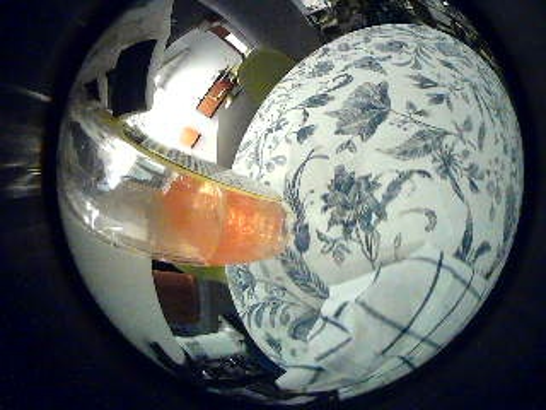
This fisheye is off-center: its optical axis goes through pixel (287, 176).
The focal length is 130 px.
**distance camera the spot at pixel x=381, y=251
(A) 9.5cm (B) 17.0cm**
(A)

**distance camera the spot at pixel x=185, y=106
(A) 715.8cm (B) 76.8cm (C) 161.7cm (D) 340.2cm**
(D)

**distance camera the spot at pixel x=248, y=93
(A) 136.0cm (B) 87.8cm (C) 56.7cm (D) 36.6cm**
(B)

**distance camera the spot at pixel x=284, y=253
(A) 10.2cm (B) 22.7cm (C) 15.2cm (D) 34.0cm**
(C)

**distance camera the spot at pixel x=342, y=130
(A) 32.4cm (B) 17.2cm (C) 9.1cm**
(B)

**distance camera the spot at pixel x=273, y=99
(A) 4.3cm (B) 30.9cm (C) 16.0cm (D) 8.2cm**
(B)

